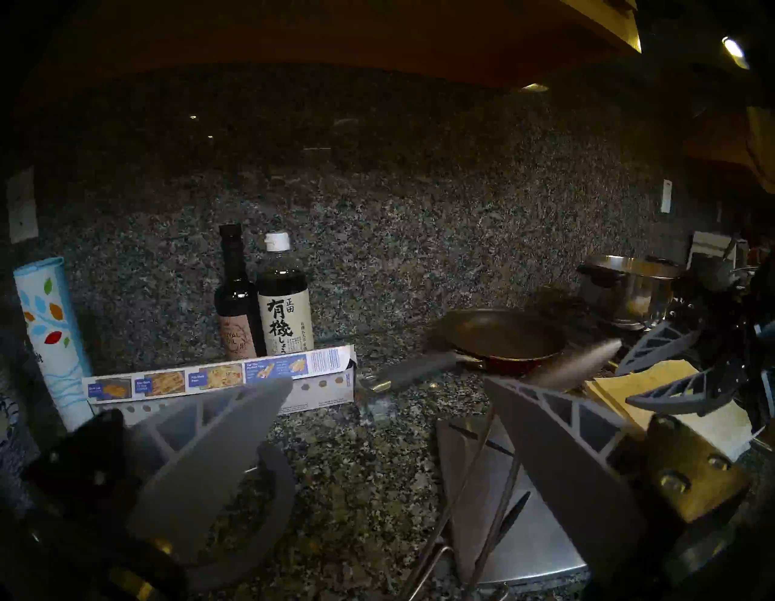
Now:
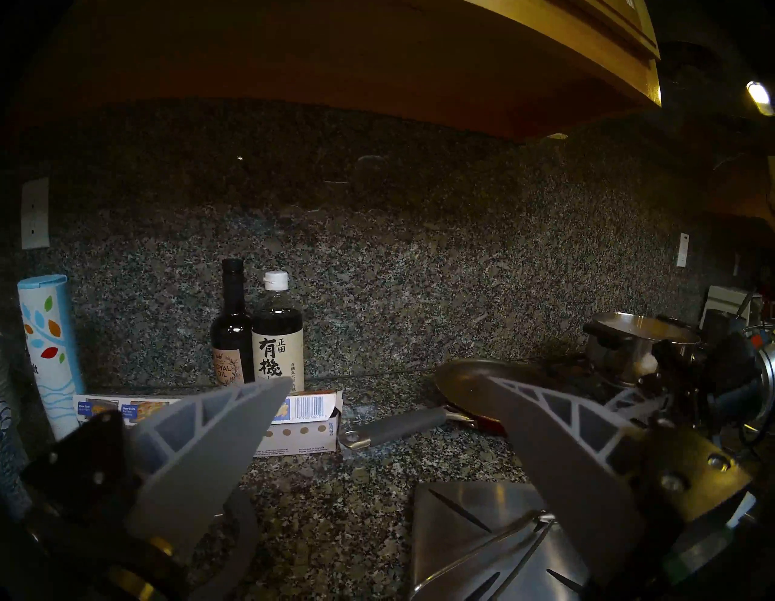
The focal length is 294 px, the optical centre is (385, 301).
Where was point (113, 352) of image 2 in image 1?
[116, 335]
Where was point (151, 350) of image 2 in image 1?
[154, 327]
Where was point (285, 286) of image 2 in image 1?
[287, 246]
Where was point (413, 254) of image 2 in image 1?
[408, 209]
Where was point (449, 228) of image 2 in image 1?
[441, 181]
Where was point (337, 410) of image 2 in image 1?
[352, 361]
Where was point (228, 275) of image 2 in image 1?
[227, 242]
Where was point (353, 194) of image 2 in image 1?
[344, 150]
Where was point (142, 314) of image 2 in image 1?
[141, 292]
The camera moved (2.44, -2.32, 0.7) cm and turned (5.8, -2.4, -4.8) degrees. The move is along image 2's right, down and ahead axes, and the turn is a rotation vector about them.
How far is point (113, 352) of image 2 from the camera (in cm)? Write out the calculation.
Same point in image 1: (116, 335)
Lens distortion: too large to triangulate
Depth by eye ≈ 40.6 cm
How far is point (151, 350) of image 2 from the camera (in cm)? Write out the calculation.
Same point in image 1: (154, 327)
Lens distortion: too large to triangulate
Depth by eye ≈ 42.5 cm
